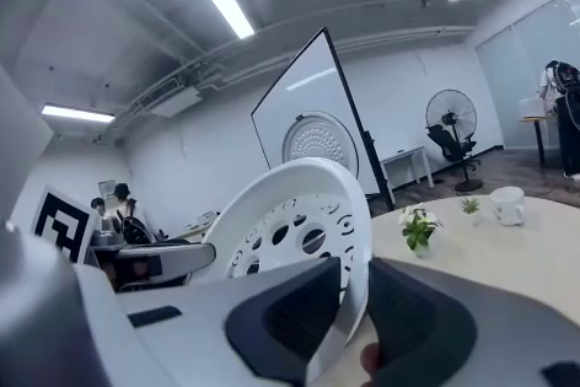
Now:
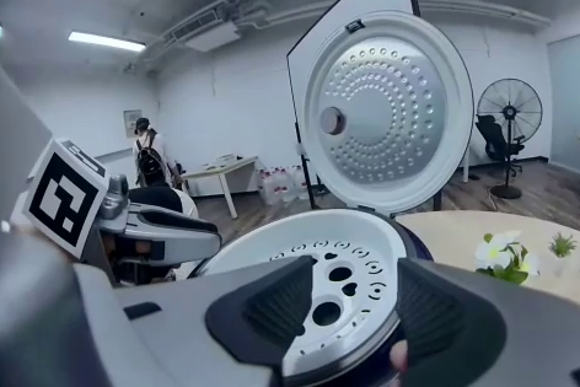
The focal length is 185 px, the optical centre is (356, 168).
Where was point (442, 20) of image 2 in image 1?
[379, 53]
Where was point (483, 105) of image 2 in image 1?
[430, 117]
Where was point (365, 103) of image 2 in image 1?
[313, 155]
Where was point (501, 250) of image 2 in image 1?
[409, 214]
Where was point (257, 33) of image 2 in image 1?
[217, 94]
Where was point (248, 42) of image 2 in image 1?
[210, 103]
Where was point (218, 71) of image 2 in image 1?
[184, 134]
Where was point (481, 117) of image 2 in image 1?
[431, 128]
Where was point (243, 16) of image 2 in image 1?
[203, 80]
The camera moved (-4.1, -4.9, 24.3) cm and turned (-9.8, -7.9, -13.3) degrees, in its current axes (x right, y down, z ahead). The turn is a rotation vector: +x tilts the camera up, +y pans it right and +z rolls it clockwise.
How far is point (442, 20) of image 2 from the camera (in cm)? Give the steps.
In image 1: (379, 53)
Lens distortion: too large to triangulate
Depth by eye ≈ 245.4 cm
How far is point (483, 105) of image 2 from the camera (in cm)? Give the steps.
In image 1: (430, 117)
Lens distortion: too large to triangulate
Depth by eye ≈ 212.2 cm
